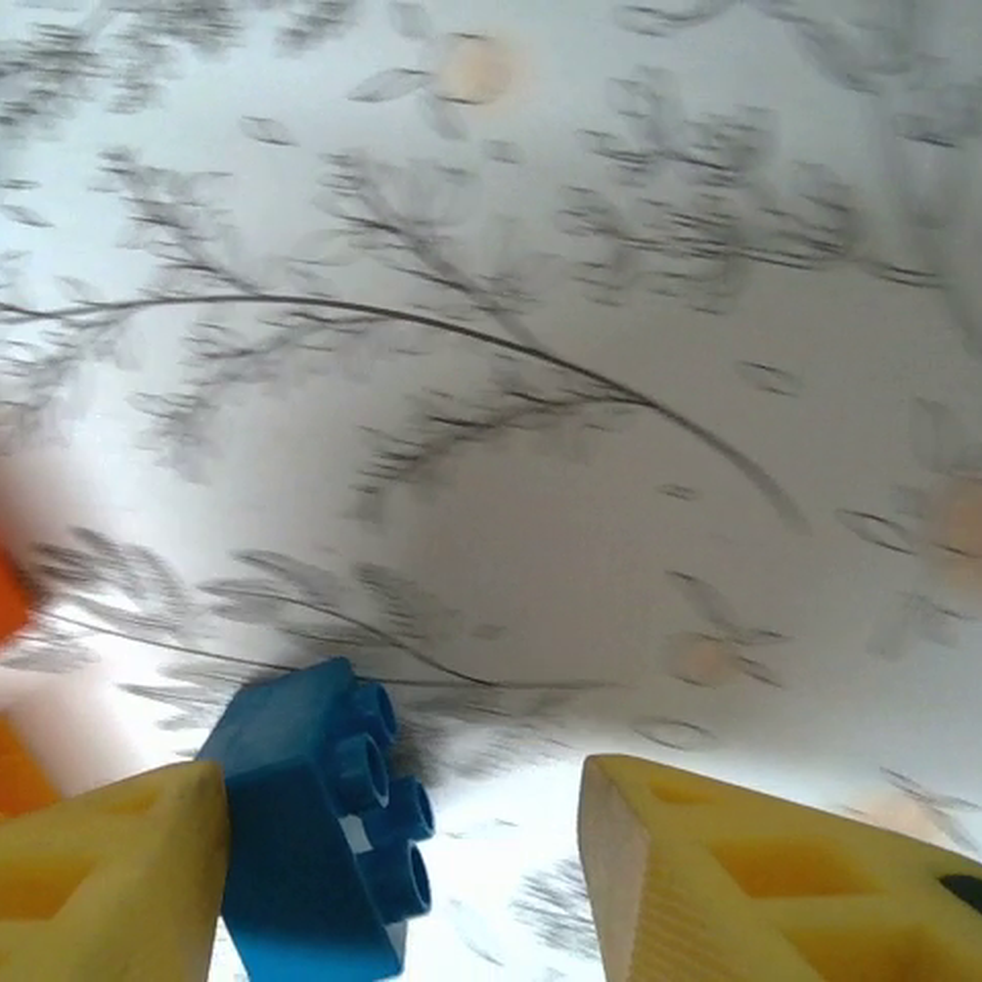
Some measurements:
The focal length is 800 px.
(1) Exercise: find the lateral displacement from the fingertips to the blue brick at (x=316, y=839). Give it in centimetres.
Solution: Left: 1.1 centimetres.
(2) How far from the camera would you say the blue brick at (x=316, y=839) is (centimetres)?
Solution: 9.6 centimetres.
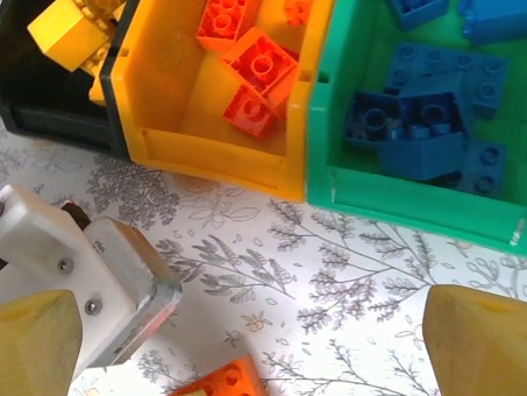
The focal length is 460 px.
(3) Exercise: find the lateral displacement from the fingertips to the orange-yellow bin at (x=220, y=164). Give it in centimetres.
Solution: Left: 1.6 centimetres.
(4) How far from the camera would you say the orange-yellow bin at (x=220, y=164) is (centimetres)?
Solution: 27.4 centimetres.
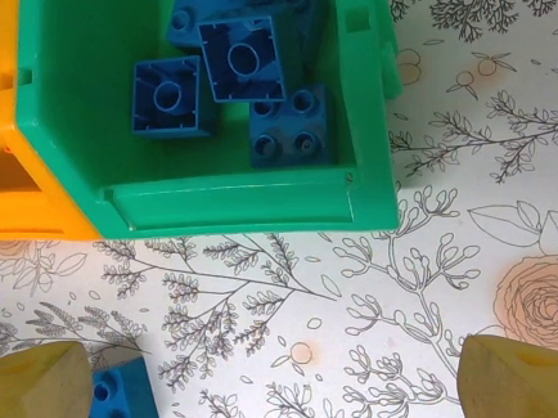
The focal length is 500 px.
(5) Exercise: find the lateral displacement from the fingertips to the green bin at (x=239, y=207). Give it in centimetres.
Solution: Left: 1.1 centimetres.
(6) How far from the camera would you say the green bin at (x=239, y=207) is (centimetres)?
Solution: 18.2 centimetres.
